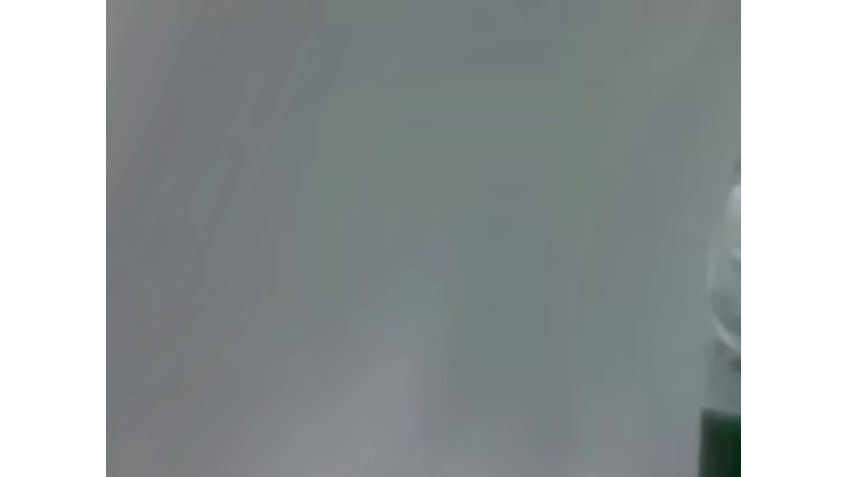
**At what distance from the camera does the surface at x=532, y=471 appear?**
about 27.2 cm

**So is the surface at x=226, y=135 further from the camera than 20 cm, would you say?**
yep

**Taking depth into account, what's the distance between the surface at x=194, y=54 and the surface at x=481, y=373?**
about 10.3 cm

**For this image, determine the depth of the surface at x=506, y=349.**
about 27.6 cm

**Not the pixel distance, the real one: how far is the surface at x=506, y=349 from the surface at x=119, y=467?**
about 9.6 cm

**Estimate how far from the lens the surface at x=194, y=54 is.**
about 31.0 cm

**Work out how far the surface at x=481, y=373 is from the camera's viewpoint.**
about 27.8 cm

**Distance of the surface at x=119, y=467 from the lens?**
about 30.9 cm

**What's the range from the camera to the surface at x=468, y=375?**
about 27.9 cm

